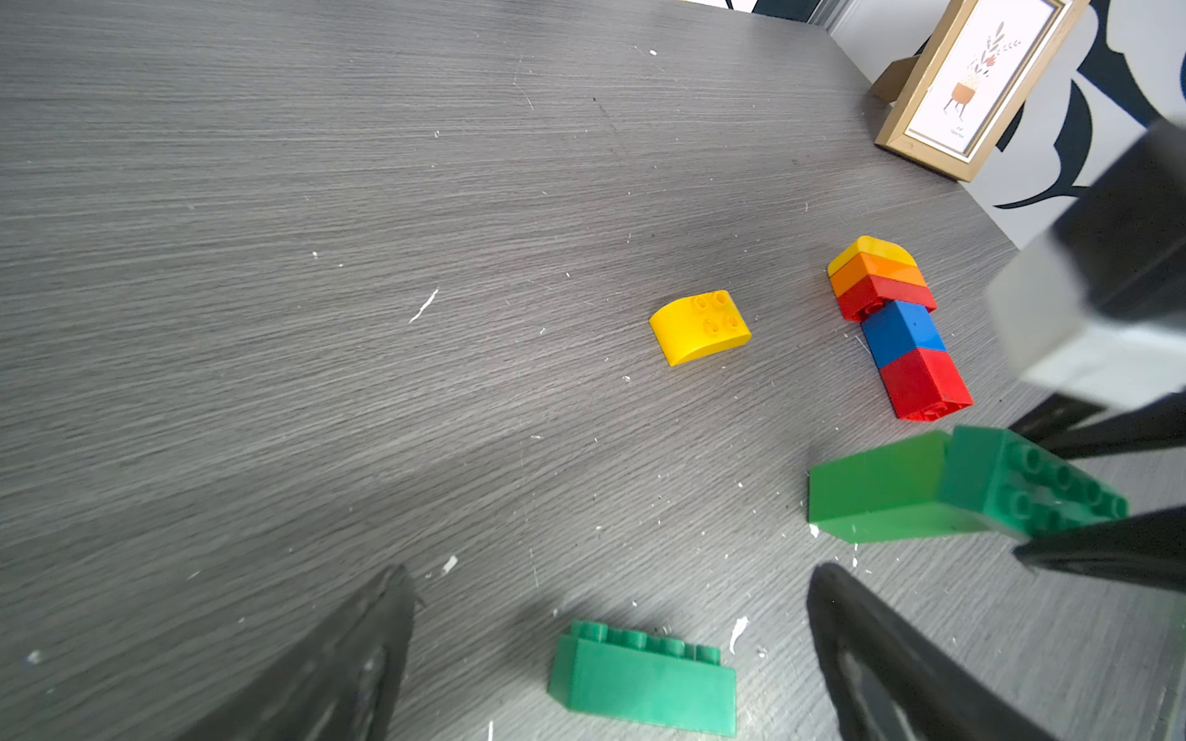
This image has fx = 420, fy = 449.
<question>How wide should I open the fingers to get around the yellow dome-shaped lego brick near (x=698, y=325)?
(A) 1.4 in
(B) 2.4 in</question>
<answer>A</answer>
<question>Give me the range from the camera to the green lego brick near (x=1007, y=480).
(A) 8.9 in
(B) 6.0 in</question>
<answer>B</answer>
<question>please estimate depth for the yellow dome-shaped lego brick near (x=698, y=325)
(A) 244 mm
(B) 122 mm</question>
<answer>A</answer>
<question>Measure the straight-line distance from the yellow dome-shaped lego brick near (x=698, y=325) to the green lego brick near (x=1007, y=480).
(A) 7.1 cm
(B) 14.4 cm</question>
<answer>B</answer>
